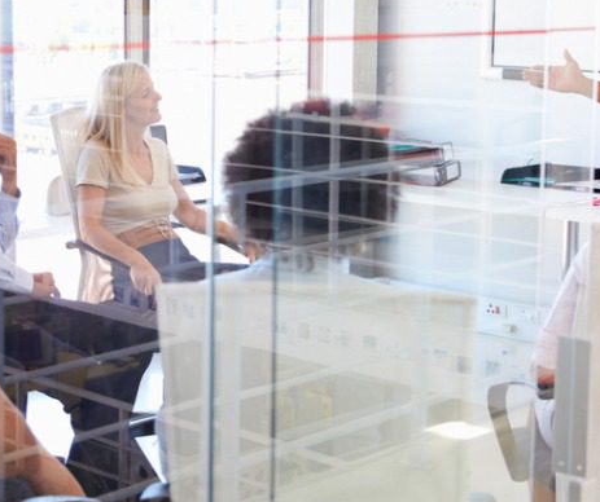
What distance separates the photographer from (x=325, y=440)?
1359mm

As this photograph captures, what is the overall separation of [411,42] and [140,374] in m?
0.43

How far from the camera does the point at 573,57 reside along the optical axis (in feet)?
5.06

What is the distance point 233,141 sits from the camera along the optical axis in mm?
1287

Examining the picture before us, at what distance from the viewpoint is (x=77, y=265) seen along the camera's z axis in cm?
143

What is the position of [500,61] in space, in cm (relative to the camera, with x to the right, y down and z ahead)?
(20, -19, 141)

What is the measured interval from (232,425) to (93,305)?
22cm

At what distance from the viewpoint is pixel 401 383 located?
1.40 m

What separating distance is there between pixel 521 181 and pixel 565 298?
18.3 inches

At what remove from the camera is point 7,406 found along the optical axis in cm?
146

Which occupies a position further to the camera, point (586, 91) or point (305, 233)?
point (586, 91)

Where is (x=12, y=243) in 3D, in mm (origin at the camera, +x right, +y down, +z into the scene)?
(-295, -7, 1438)

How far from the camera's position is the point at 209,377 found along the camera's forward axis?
1.34m

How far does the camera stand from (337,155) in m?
1.29

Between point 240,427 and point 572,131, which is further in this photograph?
point 572,131

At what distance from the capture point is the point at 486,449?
57.9 inches

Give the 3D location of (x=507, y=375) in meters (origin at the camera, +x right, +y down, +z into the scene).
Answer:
(0.21, 0.13, 1.50)

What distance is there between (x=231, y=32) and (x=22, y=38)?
0.25 m

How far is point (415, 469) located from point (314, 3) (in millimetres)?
478

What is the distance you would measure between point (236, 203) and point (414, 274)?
0.19m
